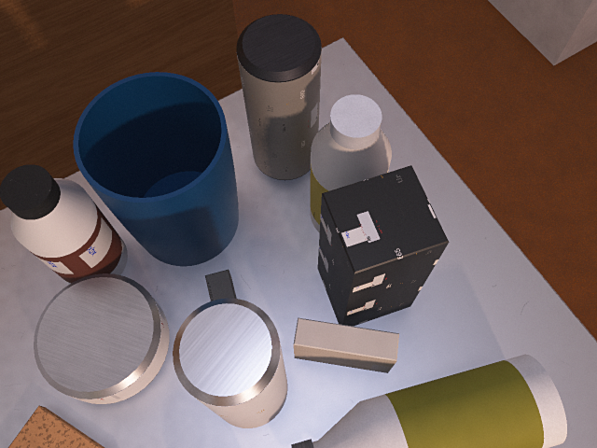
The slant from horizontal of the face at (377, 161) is 64 deg.
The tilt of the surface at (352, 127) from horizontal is 0 deg.
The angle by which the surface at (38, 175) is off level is 0 deg.
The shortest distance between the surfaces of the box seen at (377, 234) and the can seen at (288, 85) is 76 mm.
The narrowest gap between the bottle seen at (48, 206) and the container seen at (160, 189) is 7 mm.
